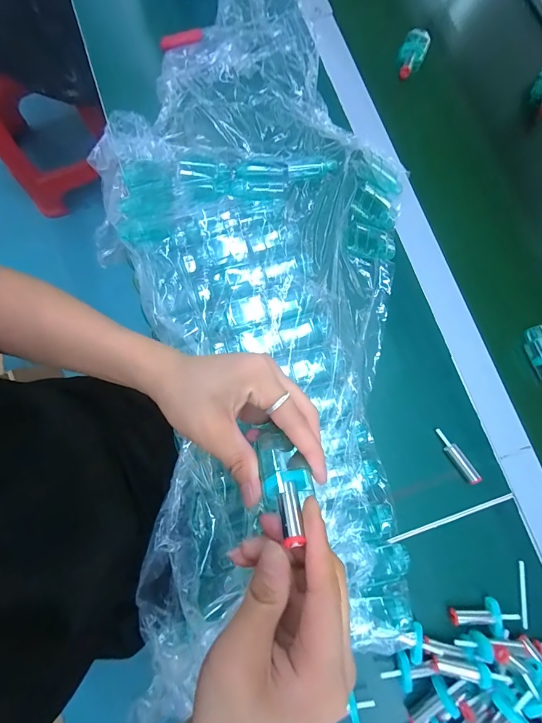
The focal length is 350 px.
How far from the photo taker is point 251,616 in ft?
0.603

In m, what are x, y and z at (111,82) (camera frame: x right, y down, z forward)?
(-0.346, -0.606, 0.753)

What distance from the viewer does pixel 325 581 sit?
18.6 cm

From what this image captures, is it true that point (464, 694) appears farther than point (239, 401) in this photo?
Yes

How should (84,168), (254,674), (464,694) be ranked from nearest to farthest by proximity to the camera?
(254,674)
(464,694)
(84,168)

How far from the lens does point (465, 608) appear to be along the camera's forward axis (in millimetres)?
342

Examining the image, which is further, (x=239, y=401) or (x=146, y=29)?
(x=146, y=29)

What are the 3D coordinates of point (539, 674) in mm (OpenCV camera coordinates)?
(239, 279, 309)

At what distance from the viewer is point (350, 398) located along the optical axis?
1.186 feet

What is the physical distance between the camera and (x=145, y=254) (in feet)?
1.237

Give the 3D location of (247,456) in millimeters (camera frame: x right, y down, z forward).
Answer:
(-15, 63, 230)

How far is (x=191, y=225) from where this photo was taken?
0.400 metres

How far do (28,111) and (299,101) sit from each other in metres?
1.332

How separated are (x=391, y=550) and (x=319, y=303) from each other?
266 millimetres

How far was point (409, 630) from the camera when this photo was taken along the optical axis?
1.052 feet

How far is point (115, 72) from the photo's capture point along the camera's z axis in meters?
0.740

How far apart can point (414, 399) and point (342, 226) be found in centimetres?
21.5

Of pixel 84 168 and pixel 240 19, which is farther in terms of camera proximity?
pixel 84 168

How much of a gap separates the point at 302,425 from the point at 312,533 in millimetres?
65

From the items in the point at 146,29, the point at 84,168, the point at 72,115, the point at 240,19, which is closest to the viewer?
the point at 240,19

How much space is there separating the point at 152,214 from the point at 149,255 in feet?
0.182

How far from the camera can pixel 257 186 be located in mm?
398

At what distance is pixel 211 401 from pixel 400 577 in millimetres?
272
